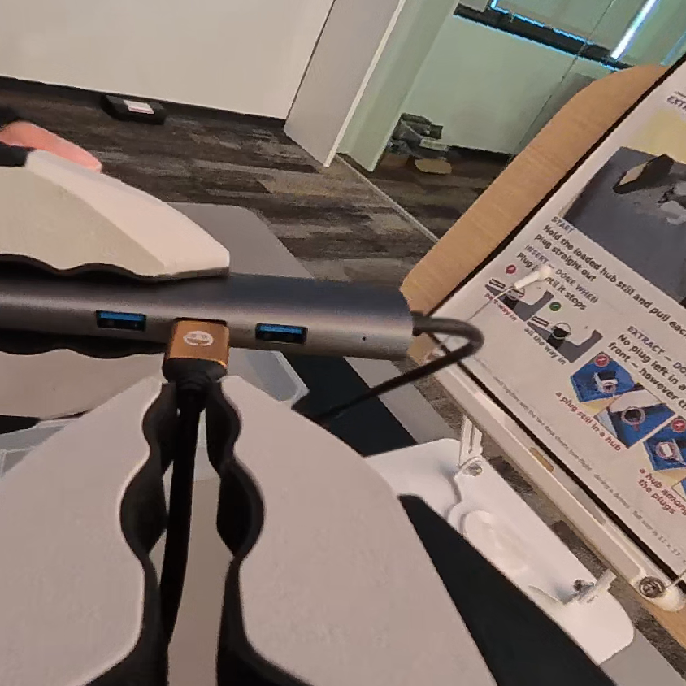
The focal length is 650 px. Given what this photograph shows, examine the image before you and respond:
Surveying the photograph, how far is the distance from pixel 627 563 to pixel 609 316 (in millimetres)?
153

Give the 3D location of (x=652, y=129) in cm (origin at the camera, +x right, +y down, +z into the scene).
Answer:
(17.8, -12.5, 47.7)

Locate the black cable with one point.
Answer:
(176, 503)

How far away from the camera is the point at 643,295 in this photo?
0.458m

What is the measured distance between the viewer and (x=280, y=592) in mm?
77

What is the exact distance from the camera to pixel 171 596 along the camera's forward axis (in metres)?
0.139

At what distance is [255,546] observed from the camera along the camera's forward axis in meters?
0.083

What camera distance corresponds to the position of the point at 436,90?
4.405 m

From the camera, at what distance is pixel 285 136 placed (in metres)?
3.796

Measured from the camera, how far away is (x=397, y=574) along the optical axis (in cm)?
8.3

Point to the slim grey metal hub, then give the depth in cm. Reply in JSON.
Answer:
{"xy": [193, 309], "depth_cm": 16.2}

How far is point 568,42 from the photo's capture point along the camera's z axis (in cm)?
500.5

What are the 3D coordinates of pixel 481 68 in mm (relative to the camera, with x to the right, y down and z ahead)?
(739, -1627, 4537)
